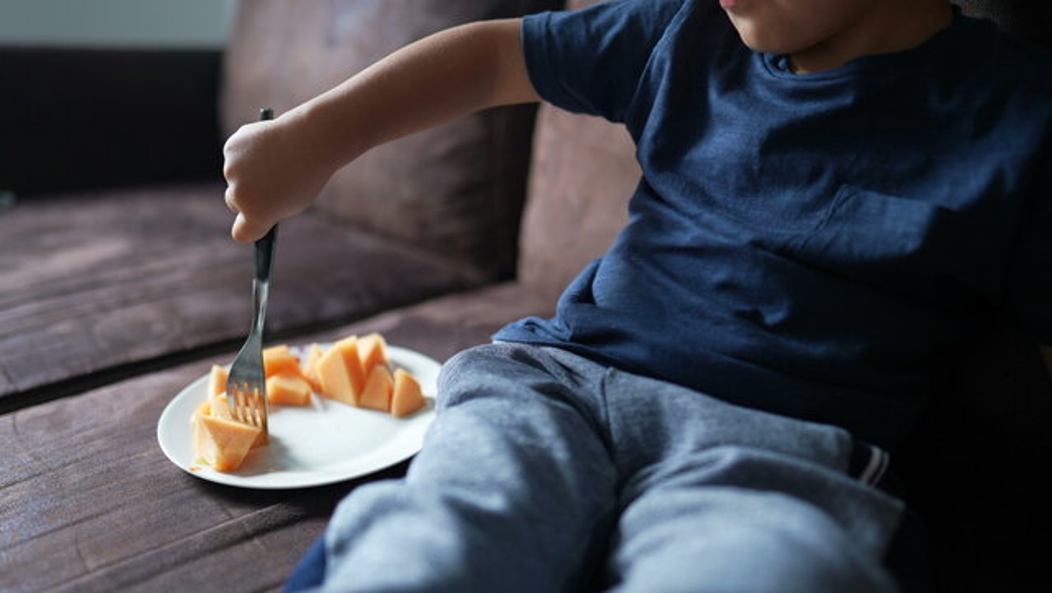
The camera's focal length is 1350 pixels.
(1) How far away does the fork sit from the point where this was shot?
(a) 83cm
(b) 171cm
Solution: a
(2) How far away does the orange melon piece at [223, 442] sit from the point where this was shot?
(a) 9cm
(b) 80cm
(c) 19cm
(d) 39cm
Solution: b
(3) Estimate the true distance between the fork at [254, 346] and the orange melon piece at [223, 442].
(a) 28cm
(b) 58cm
(c) 6cm
(d) 13cm
Solution: c
(4) In the actual world, the white plate at [311, 434] is how far from the spot at [606, 350]?
(a) 20cm
(b) 30cm
Solution: a
(5) Now find how far the spot at [769, 175] is from the spot at [642, 32].
(a) 13cm
(b) 20cm
Solution: a
(6) i need the depth for the white plate
(a) 55cm
(b) 84cm
Solution: b
